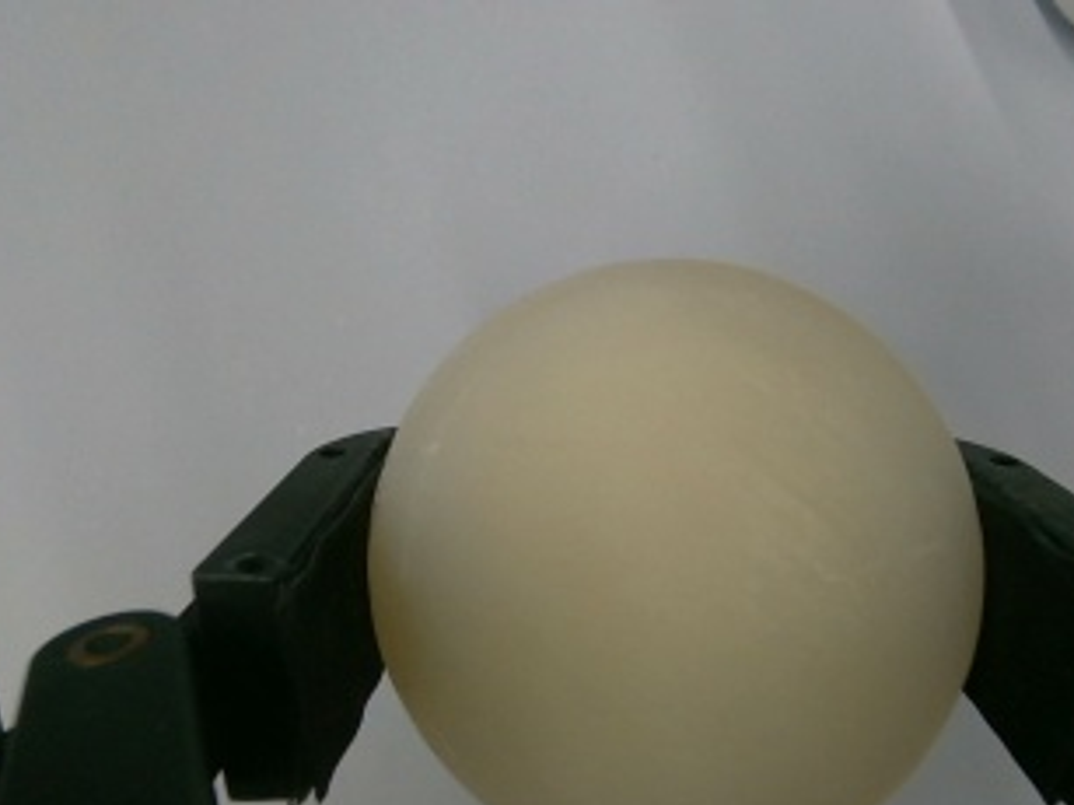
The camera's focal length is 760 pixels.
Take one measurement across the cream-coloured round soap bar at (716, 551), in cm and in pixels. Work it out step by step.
Actual span ≈ 6.3 cm
Edges: (372, 551), (977, 551)
Span in pixels = 977 - 372 = 605 px
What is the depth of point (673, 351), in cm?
7.3
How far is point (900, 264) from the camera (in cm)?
15.0
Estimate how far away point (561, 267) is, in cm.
15.6
